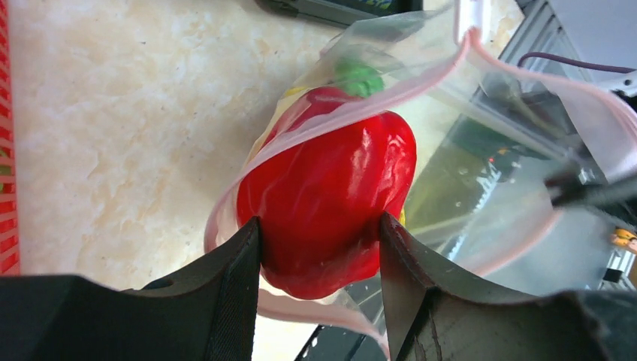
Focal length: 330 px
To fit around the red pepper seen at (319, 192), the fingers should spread 2.9 inches.
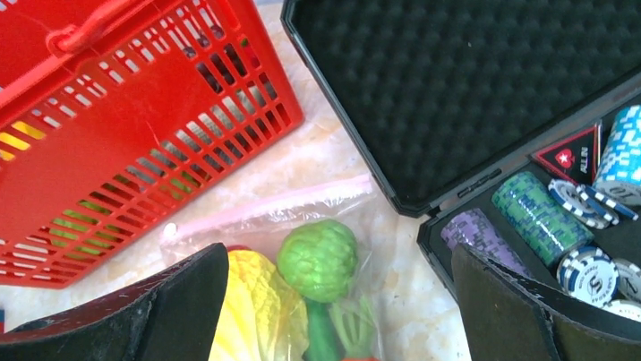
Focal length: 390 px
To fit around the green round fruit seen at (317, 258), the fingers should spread 2.6 inches.
